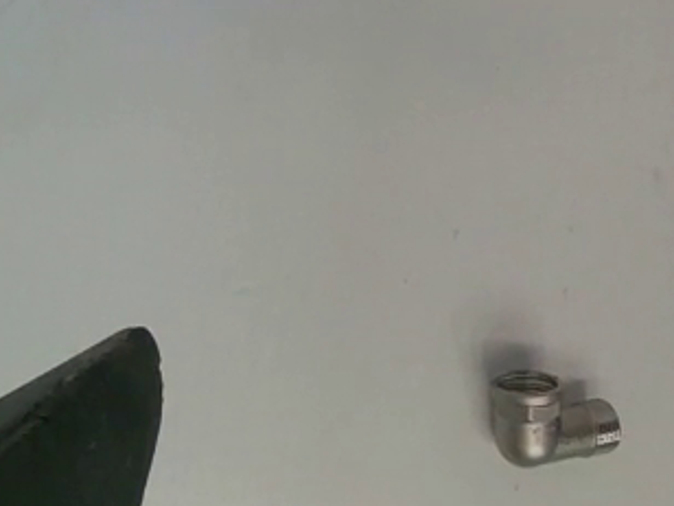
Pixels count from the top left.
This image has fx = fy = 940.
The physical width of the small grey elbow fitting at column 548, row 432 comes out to 29 mm.
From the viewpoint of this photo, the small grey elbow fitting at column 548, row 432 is 319 mm away.
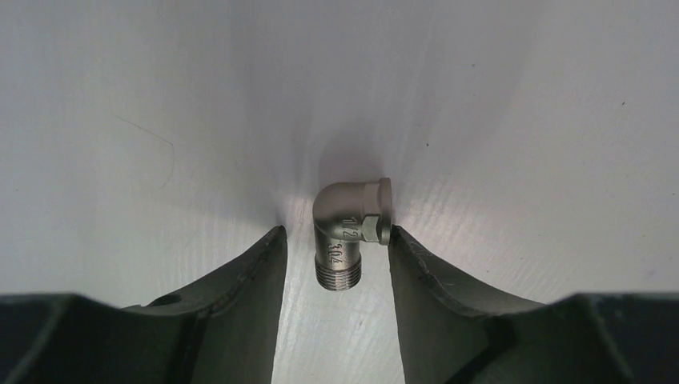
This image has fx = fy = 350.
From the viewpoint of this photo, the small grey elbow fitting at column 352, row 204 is 130 mm away.
